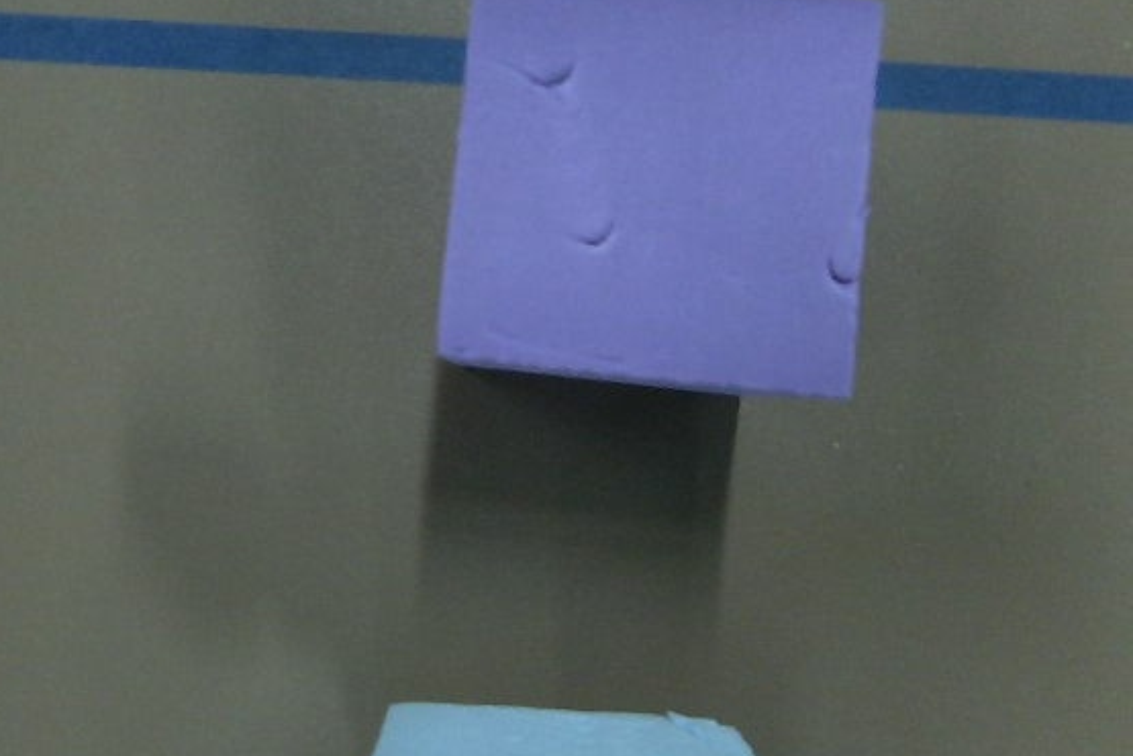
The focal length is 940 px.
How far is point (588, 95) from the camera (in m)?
0.14
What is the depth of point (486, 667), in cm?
19.7
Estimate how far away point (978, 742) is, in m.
0.20
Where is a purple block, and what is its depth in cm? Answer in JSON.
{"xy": [658, 221], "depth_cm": 13.9}
